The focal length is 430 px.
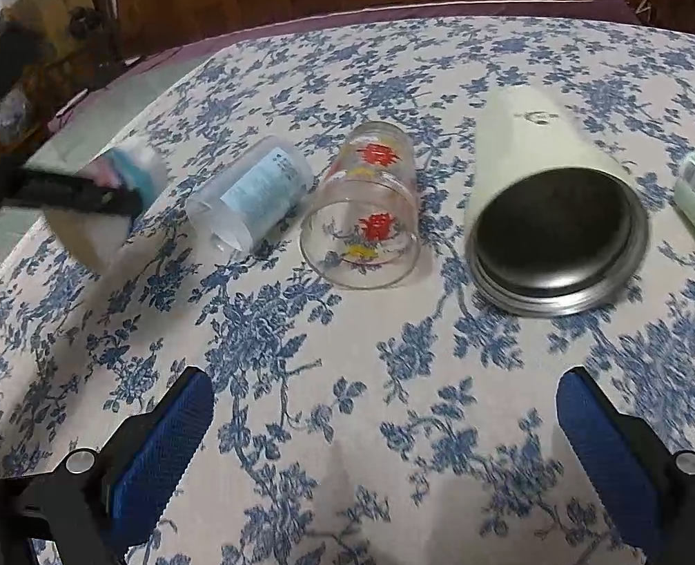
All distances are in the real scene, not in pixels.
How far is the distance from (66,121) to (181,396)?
164.2 cm

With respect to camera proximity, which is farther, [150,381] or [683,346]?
[150,381]

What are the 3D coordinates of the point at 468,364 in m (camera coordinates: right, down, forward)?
(0.060, 0.042, 0.205)

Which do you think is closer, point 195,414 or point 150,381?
point 195,414

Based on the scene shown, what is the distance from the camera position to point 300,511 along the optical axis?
177mm

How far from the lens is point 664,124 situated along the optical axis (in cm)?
28.8

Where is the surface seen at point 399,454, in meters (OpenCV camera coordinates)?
(0.023, 0.080, 0.185)

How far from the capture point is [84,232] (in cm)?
23.4

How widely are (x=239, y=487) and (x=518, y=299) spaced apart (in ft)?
0.565

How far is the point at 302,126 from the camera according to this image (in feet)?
1.352

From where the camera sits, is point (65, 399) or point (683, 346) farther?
point (65, 399)

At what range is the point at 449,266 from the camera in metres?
0.249

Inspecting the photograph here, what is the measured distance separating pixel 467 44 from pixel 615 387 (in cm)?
47.9

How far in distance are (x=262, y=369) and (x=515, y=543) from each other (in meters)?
0.159

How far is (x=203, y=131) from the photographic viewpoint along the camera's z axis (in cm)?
47.4

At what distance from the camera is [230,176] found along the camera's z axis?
276 mm

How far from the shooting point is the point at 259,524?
176 mm

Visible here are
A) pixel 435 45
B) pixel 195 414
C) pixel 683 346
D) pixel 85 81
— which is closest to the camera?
pixel 195 414

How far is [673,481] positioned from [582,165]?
0.129m

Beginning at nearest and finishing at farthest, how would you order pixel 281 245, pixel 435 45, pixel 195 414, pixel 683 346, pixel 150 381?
pixel 195 414
pixel 683 346
pixel 150 381
pixel 281 245
pixel 435 45

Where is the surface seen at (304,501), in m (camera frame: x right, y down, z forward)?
(-0.022, 0.103, 0.180)

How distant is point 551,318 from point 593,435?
131mm

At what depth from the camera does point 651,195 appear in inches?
9.54
